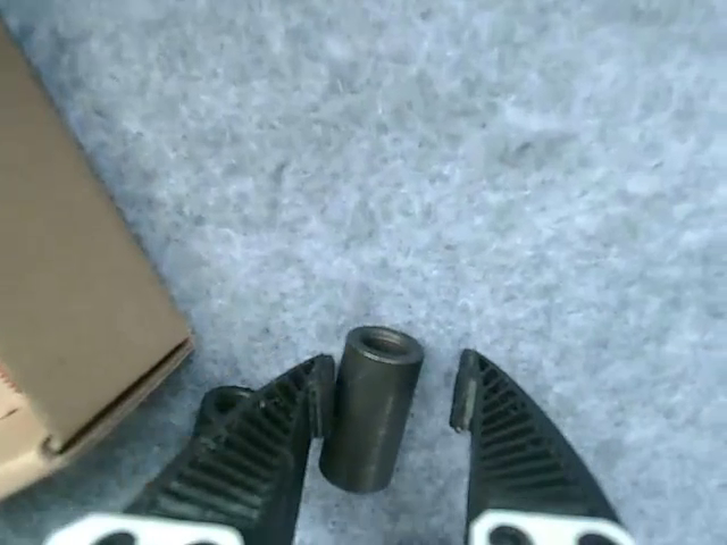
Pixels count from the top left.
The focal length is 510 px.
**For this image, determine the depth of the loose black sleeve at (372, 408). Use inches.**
approximately 4.3 inches

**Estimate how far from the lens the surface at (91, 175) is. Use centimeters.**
approximately 11.4 centimeters

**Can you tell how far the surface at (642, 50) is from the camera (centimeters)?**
approximately 10.2 centimeters

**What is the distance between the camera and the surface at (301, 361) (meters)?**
approximately 0.125 meters

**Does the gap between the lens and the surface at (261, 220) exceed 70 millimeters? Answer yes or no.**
yes

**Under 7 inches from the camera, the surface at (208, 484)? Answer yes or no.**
yes

